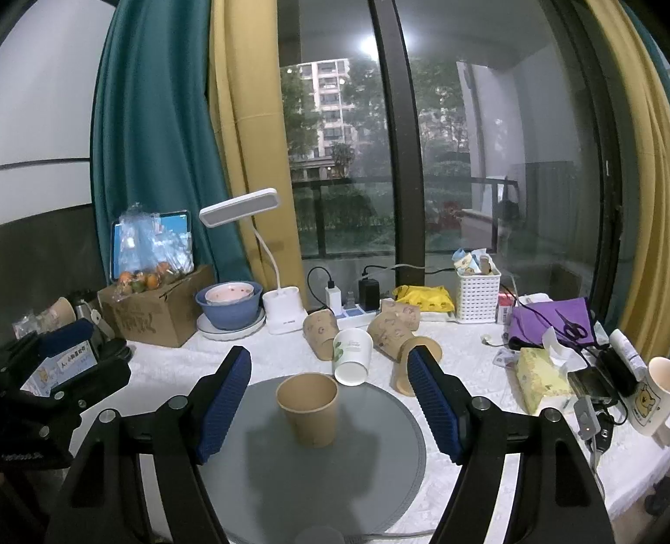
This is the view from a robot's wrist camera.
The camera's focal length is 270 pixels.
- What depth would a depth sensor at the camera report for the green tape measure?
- I can't tell, because I don't see any green tape measure.
- Give a pixel on the mat, and its distance along the optical axis in m.
- 332,479, 0.237 m
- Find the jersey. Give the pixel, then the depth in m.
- This photo doesn't show any jersey.
- Is there a white desk lamp in view? Write 1 for yes and 0 for no.
- 1
- am i right that the spot at pixel 375,348 is further from camera than the spot at pixel 407,416
Write 1 for yes and 0 for no.
- 1
- In this picture, how far from the camera is the white basket?
- 0.520 m
